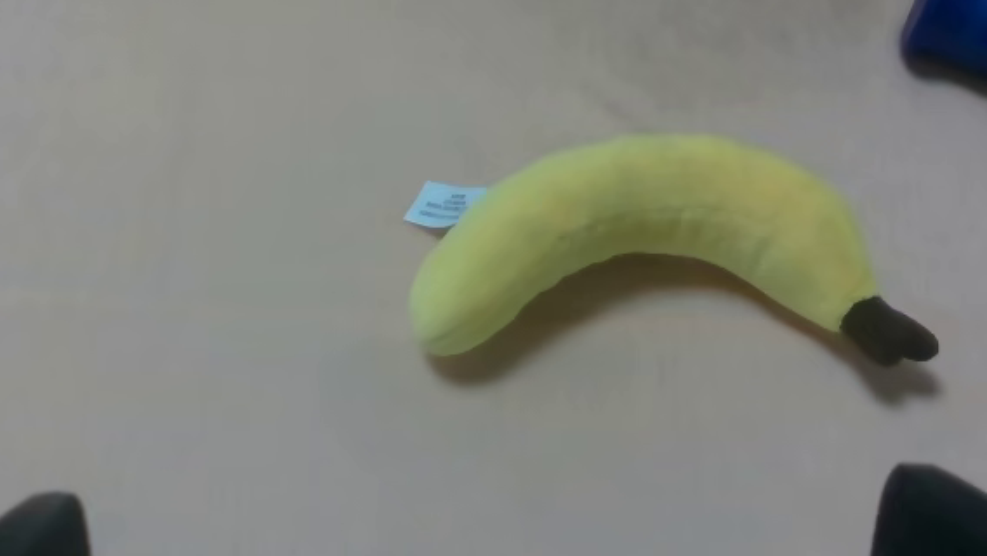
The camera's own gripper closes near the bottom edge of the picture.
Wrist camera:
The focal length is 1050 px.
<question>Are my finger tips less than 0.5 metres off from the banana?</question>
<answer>Yes.</answer>
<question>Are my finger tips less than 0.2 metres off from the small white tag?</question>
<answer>No.</answer>
